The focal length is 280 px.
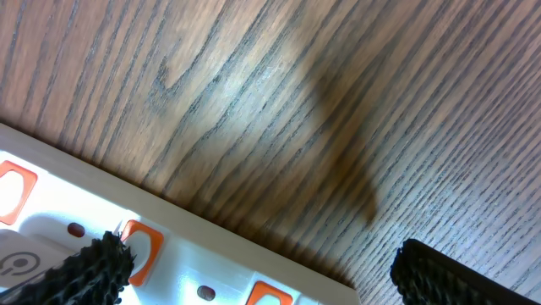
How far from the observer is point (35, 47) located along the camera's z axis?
0.113 meters

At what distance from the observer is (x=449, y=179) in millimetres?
105

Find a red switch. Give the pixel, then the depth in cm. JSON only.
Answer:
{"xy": [139, 246], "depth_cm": 10.4}

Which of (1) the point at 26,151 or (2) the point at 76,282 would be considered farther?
(1) the point at 26,151

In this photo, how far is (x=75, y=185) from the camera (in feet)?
0.335

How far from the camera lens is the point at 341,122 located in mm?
105

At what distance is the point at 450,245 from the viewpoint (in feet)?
0.364

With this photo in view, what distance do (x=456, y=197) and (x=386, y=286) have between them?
0.158 ft

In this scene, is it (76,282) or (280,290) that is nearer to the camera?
(76,282)

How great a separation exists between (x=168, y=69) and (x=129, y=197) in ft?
0.178

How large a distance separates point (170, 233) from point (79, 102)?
6.9 cm

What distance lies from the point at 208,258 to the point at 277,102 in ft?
0.213

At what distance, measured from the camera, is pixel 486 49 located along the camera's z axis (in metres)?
0.093

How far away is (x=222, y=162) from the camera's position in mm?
115

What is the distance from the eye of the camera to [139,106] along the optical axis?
0.373 ft

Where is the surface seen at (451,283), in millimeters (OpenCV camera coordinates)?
(46, 33, 69)

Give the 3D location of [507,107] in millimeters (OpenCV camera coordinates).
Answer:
(85, -16, 96)
